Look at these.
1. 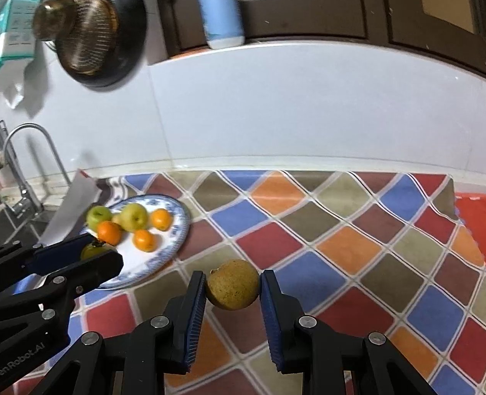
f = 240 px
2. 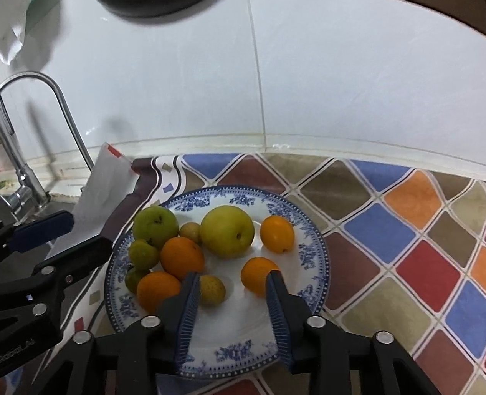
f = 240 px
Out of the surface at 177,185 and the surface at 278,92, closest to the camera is the surface at 278,92.
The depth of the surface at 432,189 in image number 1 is 31 cm.
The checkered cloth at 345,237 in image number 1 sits 30 cm from the camera.
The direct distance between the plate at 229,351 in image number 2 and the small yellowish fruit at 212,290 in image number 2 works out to 5 cm.
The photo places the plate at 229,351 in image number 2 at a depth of 15 cm.
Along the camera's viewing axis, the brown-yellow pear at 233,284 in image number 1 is 10 cm out.
